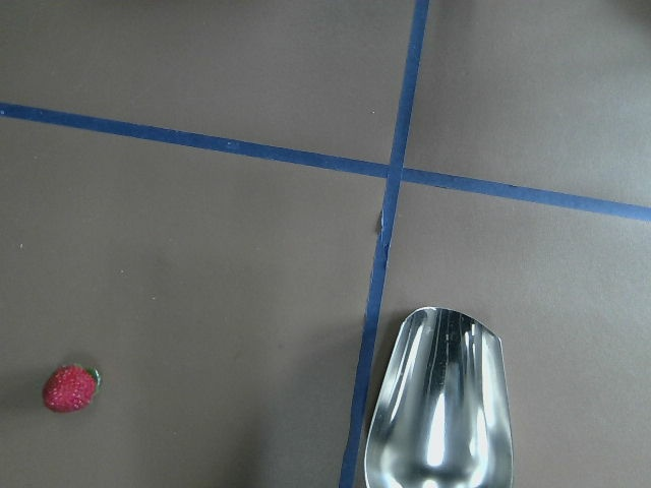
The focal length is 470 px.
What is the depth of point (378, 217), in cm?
36.2
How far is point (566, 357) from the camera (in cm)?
36.1
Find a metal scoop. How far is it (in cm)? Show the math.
Location: (414, 447)
Edge pixels: (379, 397), (507, 397)
Size in the image = 507 - 379 = 128 px
Real size ~ 9.3 cm
Depth = focal length * real size / size in the image = 470 * 9.3 / 128 = 34.1 cm
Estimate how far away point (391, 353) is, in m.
0.354
